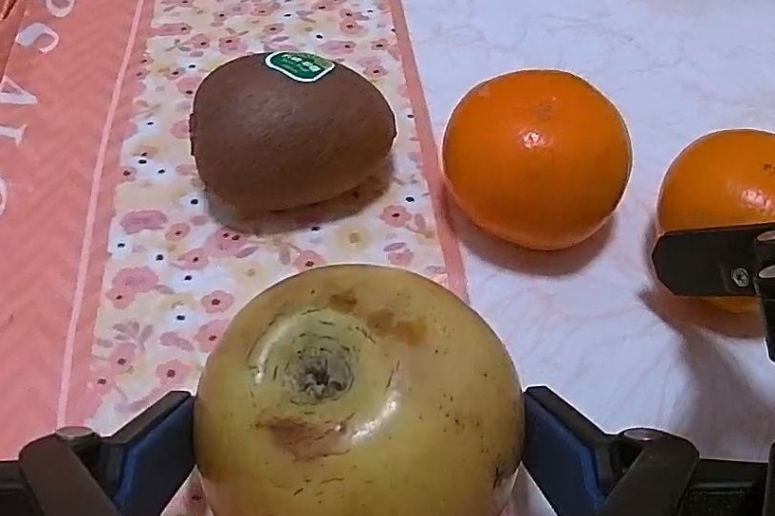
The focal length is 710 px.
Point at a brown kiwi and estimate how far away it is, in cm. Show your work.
Location: (287, 131)
Endpoints: (191, 140), (394, 119)
Span in pixels = √((394 − 191)² + (140 − 119)²) = 204 px
Actual span ≈ 6.3 cm
Depth = focal length × actual span ÷ span in pixels = 710 × 6.3 ÷ 204 = 21.9 cm
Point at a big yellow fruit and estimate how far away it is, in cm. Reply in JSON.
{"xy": [356, 400], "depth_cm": 11.8}
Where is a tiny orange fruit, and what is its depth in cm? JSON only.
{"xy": [535, 143], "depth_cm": 19.4}
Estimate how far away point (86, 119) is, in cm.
25.1
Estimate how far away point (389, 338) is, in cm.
12.5
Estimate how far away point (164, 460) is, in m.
0.122
